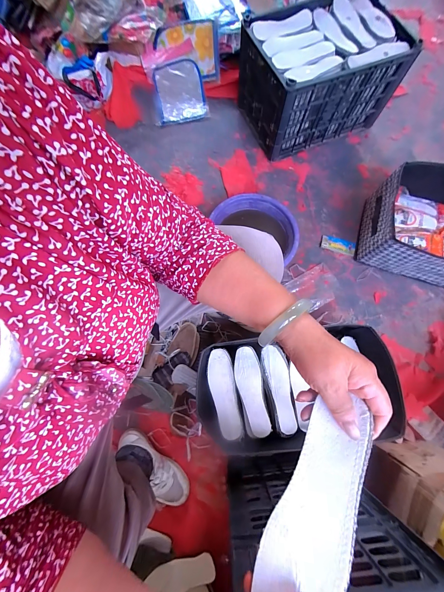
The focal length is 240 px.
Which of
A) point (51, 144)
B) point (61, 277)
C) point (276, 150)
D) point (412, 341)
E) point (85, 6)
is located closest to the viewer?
point (51, 144)

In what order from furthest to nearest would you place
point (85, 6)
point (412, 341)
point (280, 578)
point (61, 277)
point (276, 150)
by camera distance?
point (85, 6) > point (276, 150) > point (412, 341) > point (280, 578) > point (61, 277)

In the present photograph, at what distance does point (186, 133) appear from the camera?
3.440 feet

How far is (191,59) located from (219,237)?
125.5 cm

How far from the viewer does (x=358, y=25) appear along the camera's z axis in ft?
2.72

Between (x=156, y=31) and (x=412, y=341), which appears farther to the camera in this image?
(x=156, y=31)

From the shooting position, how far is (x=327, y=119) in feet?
2.98

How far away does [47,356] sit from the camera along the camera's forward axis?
0.644 feet

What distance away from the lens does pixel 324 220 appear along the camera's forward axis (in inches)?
35.89

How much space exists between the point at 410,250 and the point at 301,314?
0.65m

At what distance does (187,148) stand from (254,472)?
3.813 ft

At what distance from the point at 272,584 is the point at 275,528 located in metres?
0.04

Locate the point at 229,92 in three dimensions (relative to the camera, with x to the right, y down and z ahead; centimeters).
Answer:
(3.6, -91.9, 109.2)

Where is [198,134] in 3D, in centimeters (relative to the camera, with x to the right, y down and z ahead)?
(-10.0, -69.8, 104.7)

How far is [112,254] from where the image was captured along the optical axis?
0.760 ft

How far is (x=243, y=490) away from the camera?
1.770 feet

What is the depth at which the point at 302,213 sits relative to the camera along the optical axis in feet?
3.02

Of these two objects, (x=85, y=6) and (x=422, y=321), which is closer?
(x=422, y=321)

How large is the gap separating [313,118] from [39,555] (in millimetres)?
1229

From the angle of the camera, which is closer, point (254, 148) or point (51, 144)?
point (51, 144)

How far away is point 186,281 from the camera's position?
1.024 ft

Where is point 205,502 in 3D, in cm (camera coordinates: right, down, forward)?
(-4.8, 58.7, 68.8)

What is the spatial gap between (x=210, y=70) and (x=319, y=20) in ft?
1.56
